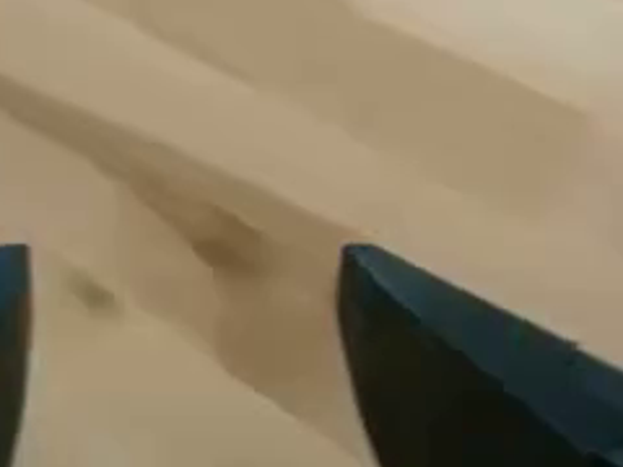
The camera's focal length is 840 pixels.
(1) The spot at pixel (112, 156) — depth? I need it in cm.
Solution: 29.8 cm
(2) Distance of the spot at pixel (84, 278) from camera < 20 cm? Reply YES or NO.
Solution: NO
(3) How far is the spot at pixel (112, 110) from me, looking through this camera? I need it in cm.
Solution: 30.4 cm
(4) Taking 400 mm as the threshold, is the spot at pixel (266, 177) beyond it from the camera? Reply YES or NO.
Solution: NO
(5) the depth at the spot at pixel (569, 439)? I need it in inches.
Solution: 2.7 in
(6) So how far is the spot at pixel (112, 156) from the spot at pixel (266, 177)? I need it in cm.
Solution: 5.6 cm
